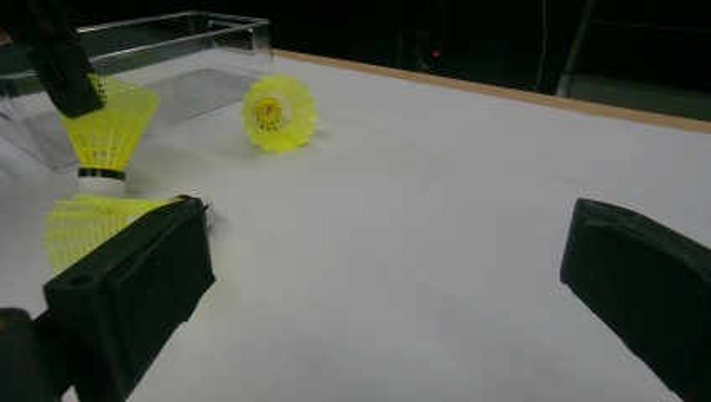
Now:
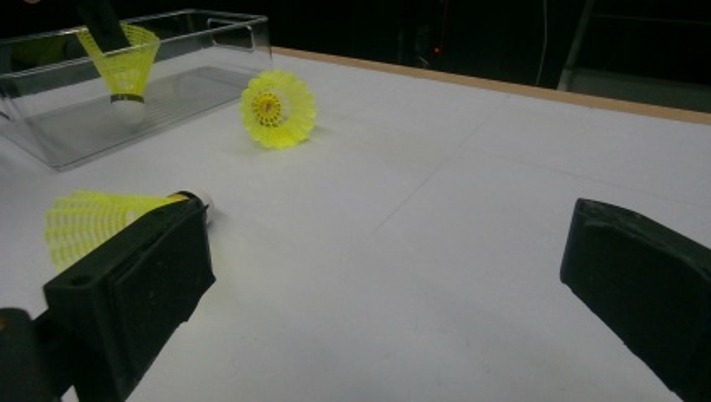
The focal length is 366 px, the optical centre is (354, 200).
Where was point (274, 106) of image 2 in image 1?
[274, 109]
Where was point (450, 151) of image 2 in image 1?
[450, 156]
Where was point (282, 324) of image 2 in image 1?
[282, 329]
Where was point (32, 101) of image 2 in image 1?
[31, 101]
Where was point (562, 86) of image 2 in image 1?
[561, 92]
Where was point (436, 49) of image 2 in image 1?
[436, 53]
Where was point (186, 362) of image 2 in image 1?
[186, 368]
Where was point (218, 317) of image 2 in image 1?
[218, 322]
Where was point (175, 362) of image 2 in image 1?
[174, 368]
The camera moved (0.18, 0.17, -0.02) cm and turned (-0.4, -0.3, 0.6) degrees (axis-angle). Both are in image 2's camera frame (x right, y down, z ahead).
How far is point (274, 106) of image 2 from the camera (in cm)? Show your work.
In image 1: (274, 109)
Lens distortion: small
Without the rotation = (274, 109) rotated by (0.4, 0.3, -0.6) degrees = (275, 107)
Shift in x = 275 − 274 = 1 px, too small to triangulate
Depth ≈ 32.8 cm
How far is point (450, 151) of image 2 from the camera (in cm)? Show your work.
In image 1: (450, 156)
Lens distortion: small
Without the rotation = (450, 156) rotated by (0.4, 0.3, -0.6) degrees = (452, 152)
Shift in x = 452 − 450 = 2 px, too small to triangulate
Depth ≈ 30.3 cm
